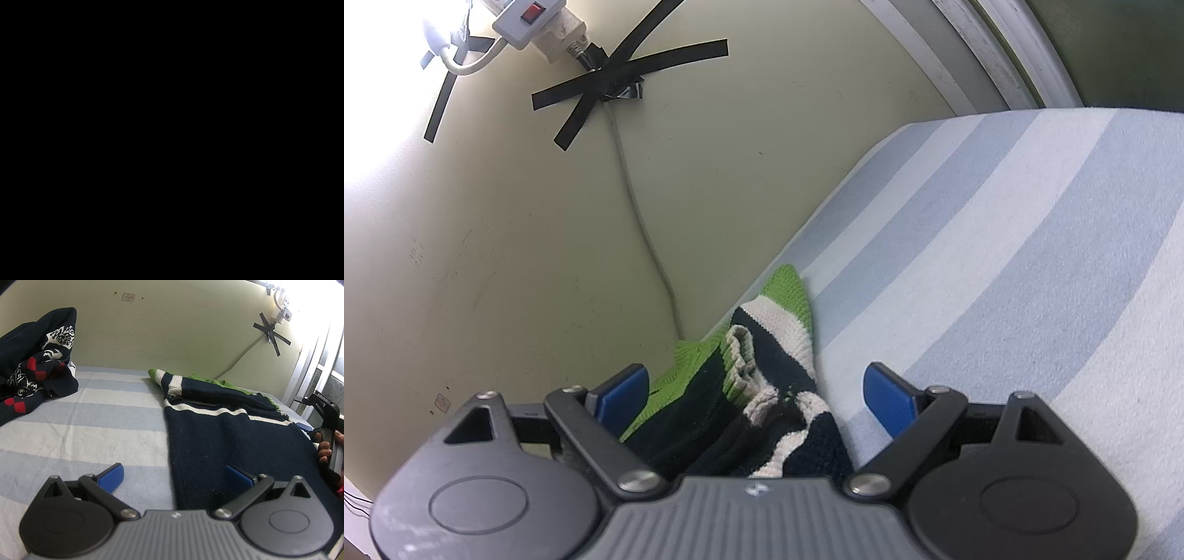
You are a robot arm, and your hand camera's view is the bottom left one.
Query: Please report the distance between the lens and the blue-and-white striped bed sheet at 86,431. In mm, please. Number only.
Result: 186
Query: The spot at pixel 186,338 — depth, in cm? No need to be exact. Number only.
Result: 44
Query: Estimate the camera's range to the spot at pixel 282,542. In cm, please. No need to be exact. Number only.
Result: 4
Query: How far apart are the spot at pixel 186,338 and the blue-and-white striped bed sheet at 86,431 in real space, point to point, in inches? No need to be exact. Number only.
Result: 16
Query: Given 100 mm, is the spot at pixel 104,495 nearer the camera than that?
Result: Yes
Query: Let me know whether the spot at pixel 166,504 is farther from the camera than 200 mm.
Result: No
